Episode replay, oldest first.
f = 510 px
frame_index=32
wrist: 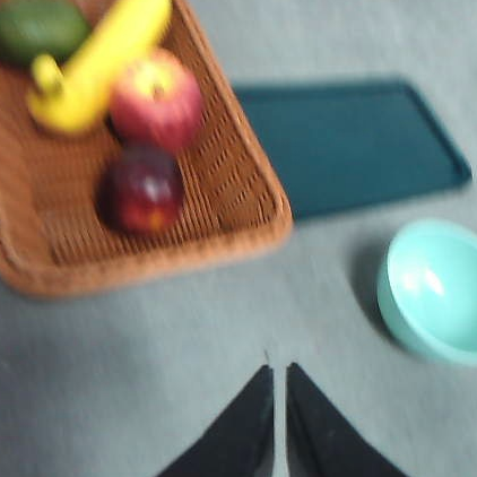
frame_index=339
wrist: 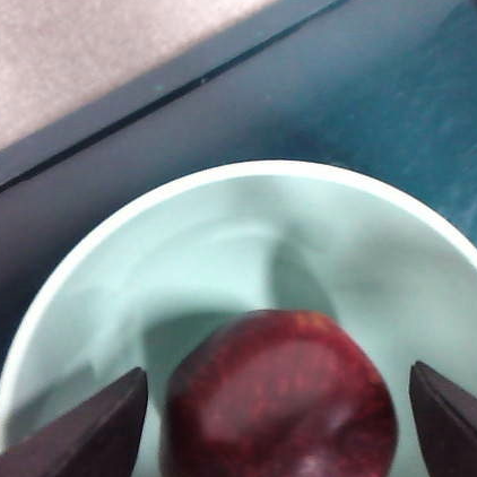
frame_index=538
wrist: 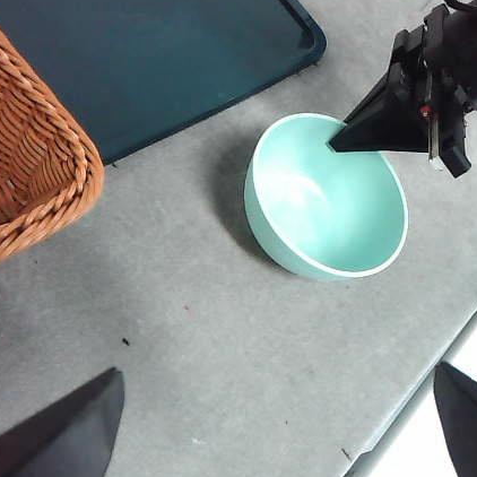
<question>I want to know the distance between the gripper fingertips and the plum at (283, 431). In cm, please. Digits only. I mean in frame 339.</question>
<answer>1.8</answer>
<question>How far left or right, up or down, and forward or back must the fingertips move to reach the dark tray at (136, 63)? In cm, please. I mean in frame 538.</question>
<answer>left: 10.9 / up: 7.1 / forward: 30.5</answer>
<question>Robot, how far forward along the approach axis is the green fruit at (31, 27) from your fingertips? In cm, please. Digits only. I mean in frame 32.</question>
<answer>32.1</answer>
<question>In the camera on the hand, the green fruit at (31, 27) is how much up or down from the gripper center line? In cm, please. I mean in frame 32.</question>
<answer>up: 9.6</answer>
